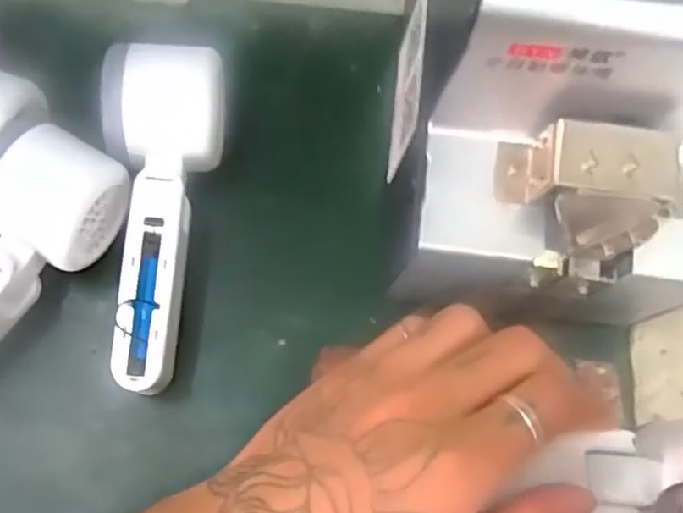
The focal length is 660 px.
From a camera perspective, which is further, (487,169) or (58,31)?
(58,31)

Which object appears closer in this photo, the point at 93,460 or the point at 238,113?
the point at 93,460

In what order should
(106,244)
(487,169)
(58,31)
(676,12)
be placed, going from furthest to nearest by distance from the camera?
(58,31)
(106,244)
(487,169)
(676,12)

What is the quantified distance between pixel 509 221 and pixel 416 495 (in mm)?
117

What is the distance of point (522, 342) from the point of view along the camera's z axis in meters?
0.248

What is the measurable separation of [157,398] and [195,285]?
60mm

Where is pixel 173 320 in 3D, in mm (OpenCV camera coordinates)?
(-85, 32, 319)

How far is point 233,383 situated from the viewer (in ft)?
1.045

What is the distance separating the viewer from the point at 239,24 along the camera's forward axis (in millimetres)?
369

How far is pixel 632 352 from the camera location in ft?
1.134

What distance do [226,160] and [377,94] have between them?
9.2cm

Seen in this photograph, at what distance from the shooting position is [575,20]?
23.0 cm

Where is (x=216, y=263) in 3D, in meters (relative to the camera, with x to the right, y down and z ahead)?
(-0.066, 0.005, 0.336)

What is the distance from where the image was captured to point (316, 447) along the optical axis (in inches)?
9.08

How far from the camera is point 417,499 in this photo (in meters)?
0.210

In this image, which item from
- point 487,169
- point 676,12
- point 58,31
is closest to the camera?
point 676,12

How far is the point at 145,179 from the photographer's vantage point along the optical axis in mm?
298

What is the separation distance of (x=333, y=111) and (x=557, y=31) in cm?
15.9

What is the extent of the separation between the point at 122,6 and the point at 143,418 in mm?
226

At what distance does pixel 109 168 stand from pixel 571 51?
0.636ft

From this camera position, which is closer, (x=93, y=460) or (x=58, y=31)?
(x=93, y=460)

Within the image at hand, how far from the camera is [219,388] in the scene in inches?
12.47

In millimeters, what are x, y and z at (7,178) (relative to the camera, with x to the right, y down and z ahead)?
(-149, -35, 279)
